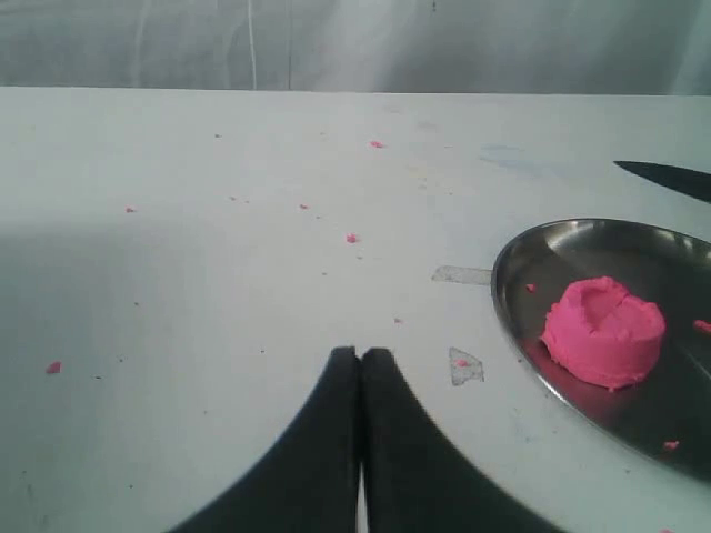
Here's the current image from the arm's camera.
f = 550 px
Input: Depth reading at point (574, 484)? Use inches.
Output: 11.2 inches
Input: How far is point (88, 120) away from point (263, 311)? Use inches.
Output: 13.8 inches
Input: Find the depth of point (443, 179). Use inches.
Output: 21.6 inches
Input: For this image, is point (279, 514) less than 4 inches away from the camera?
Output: yes
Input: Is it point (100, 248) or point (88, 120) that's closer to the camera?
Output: point (100, 248)
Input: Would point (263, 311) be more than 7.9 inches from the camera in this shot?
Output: yes
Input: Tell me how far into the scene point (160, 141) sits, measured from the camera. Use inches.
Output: 21.8 inches
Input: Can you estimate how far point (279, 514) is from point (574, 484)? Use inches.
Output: 10.6 inches
